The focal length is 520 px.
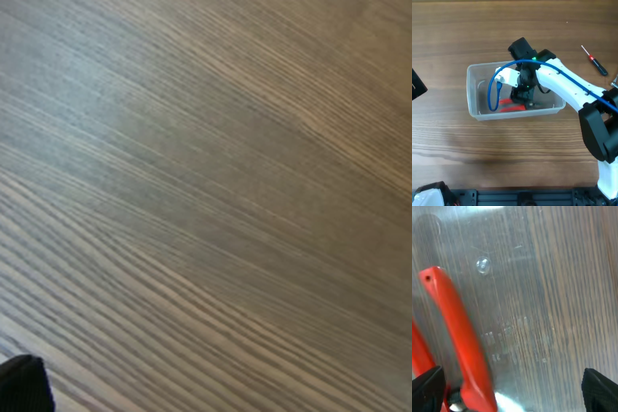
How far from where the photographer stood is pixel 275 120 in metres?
0.338

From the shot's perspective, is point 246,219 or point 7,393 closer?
point 7,393

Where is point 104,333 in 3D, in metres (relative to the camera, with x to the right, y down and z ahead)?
(-0.060, 0.078, 0.335)

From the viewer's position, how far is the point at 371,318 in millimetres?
333

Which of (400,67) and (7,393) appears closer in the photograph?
(7,393)

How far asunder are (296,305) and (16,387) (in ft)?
0.853

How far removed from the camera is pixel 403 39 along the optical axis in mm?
338

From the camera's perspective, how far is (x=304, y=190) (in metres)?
0.336

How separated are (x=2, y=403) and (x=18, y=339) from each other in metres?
0.265

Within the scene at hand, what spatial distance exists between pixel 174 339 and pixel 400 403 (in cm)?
15.5

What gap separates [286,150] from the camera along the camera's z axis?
33.7cm

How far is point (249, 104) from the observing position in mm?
338

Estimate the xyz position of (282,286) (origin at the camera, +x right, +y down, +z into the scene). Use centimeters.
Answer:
(5.0, 5.2, 33.4)

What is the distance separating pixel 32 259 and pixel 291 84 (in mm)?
195

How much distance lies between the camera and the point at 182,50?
340 millimetres

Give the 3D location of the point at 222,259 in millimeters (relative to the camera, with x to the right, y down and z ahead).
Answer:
(12, 34, 335)

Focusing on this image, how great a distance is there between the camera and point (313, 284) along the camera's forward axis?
0.334 m

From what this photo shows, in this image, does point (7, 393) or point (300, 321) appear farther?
point (300, 321)

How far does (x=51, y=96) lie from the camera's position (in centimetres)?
34.0

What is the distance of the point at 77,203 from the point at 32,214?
2.7cm

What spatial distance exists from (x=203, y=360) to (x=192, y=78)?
0.588ft
